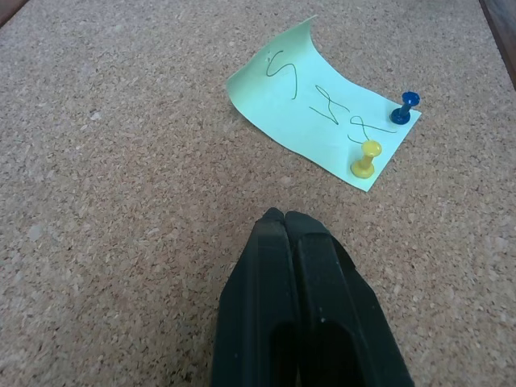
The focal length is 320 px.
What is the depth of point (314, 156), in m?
0.123
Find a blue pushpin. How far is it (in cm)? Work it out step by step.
Pixel: (403, 107)
Opposite edges: (396, 123), (414, 93)
Size in pixels = √((414 − 396)² + (123 − 93)²) = 35 px
Actual size ≈ 1.4 cm
Distance from the camera = focal length × actual size / size in pixels = 320 × 1.4 / 35 = 12.8 cm
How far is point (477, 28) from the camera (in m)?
0.168
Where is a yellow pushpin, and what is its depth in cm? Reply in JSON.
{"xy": [367, 157], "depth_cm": 11.0}
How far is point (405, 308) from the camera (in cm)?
9.3
